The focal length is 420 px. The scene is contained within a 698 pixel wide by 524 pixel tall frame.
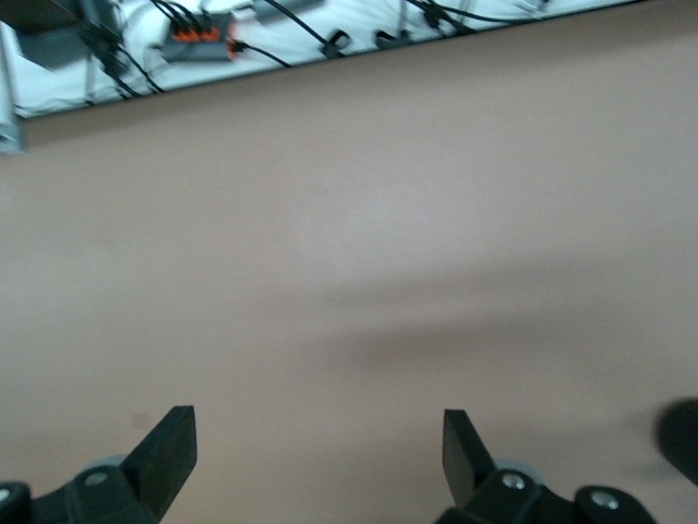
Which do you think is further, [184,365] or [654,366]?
[184,365]

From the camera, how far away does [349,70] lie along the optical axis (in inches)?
21.42

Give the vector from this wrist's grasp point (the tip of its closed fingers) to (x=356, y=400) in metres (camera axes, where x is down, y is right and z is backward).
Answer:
(0.124, 0.017, -0.404)

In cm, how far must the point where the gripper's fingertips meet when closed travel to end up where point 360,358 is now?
40.6

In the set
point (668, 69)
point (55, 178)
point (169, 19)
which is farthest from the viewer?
point (55, 178)

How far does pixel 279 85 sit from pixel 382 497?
0.570 m

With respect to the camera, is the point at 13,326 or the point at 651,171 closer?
the point at 651,171

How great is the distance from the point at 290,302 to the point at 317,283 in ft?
0.152

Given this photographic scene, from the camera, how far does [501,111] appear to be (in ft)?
1.720

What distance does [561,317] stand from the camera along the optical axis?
0.530 meters

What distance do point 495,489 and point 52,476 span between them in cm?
76.7

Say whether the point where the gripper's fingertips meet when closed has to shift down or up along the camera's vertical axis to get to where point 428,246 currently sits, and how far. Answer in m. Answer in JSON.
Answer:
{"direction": "up", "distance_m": 0.082}

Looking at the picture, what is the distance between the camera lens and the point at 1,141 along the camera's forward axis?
22.84 inches

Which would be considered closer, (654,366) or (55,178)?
(654,366)

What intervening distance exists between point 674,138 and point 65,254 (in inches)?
32.35

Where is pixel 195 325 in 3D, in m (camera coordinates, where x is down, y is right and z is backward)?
(0.087, -0.219, -0.590)

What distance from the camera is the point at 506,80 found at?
521 millimetres

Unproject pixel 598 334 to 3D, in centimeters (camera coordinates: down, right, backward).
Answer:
(8.9, 30.9, -52.5)

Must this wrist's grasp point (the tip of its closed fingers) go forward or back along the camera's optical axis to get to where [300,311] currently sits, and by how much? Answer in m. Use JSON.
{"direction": "forward", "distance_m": 0.406}

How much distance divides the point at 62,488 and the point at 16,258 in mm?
670

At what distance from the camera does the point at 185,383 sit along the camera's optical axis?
59.6 centimetres

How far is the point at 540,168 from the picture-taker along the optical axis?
522 mm

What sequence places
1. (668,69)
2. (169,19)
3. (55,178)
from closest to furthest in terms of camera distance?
(668,69)
(169,19)
(55,178)

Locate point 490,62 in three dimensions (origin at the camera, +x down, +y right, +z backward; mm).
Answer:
(-250, 173, -523)

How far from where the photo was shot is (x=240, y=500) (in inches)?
23.47

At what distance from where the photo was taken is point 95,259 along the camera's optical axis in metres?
0.603

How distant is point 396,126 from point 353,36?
0.128 metres
